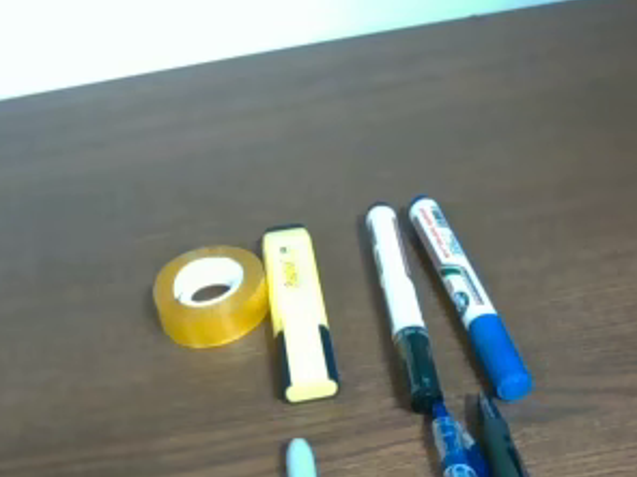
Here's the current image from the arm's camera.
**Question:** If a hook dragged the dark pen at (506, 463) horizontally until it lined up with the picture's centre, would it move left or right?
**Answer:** left

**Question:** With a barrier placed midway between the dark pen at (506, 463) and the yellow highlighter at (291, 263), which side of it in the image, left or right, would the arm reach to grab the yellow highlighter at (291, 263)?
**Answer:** left

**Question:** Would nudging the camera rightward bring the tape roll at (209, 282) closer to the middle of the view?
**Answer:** no

